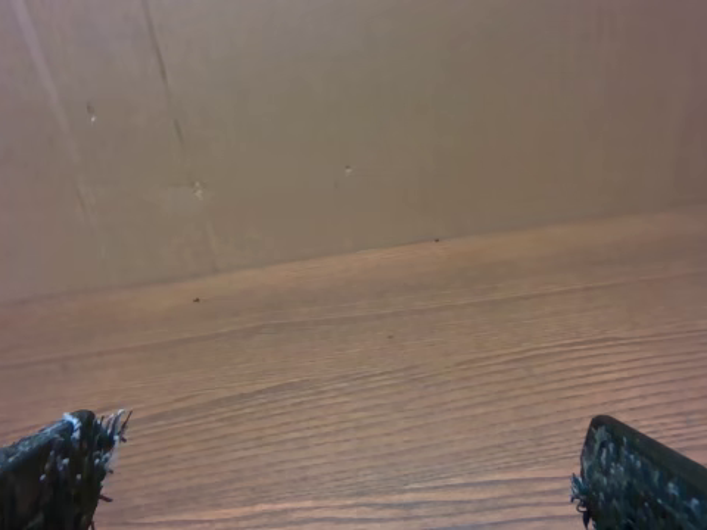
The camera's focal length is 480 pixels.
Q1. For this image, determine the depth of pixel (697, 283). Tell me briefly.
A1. Along the camera's viewing axis, pixel (697, 283) is 44.4 centimetres out.

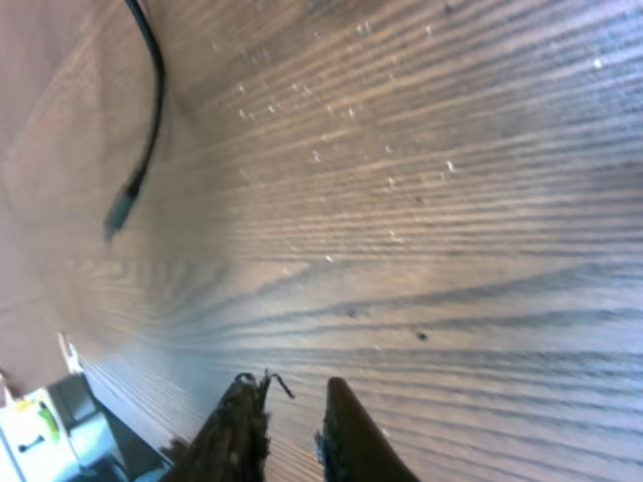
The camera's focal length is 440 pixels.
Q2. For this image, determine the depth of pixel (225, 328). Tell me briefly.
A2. Along the camera's viewing axis, pixel (225, 328) is 27.3 centimetres out.

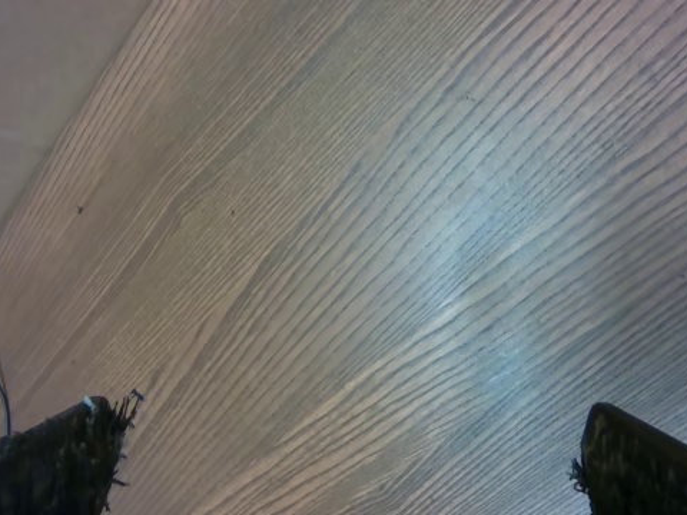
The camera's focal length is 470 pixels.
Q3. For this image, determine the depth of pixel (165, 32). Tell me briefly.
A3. Along the camera's viewing axis, pixel (165, 32) is 41.5 centimetres out.

